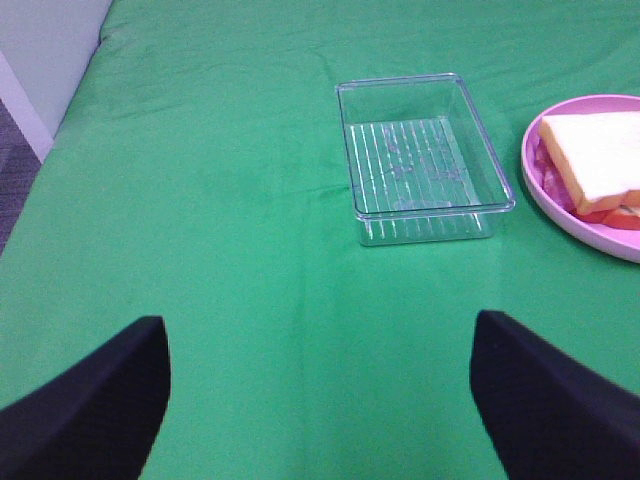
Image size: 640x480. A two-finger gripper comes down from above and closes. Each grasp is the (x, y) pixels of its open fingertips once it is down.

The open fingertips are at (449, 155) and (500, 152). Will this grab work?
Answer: Yes

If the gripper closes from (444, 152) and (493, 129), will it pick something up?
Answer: Yes

